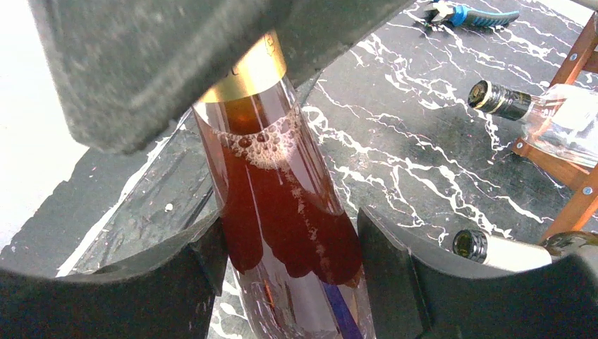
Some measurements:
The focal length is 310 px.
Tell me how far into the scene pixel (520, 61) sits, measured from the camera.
about 0.430 m
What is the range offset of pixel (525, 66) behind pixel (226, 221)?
about 0.308 m
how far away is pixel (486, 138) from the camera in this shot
about 0.381 m
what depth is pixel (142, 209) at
about 0.287 m
